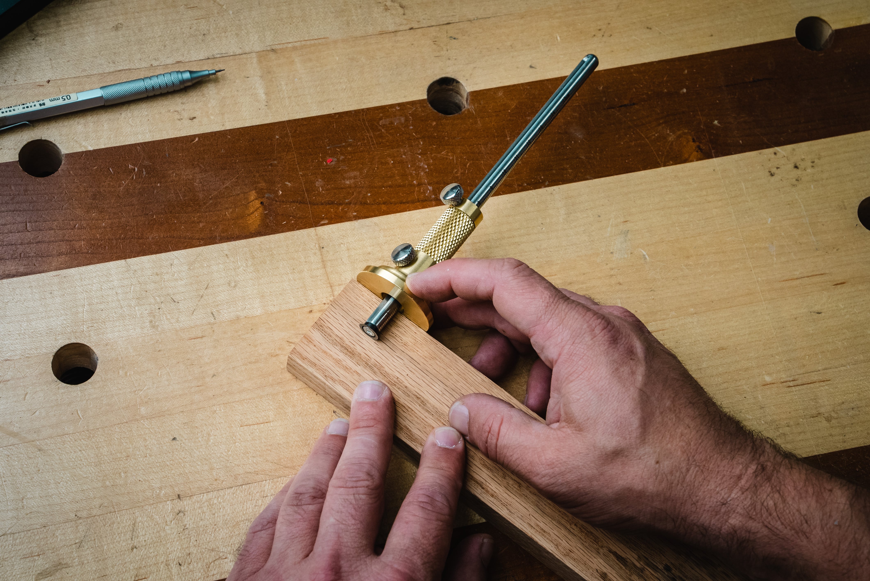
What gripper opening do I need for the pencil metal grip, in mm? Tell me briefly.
roughly 9 millimeters
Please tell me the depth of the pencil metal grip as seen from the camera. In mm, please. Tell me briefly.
It's 311 millimeters away.
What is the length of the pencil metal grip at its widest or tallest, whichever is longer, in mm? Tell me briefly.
Estimated 50 millimeters.
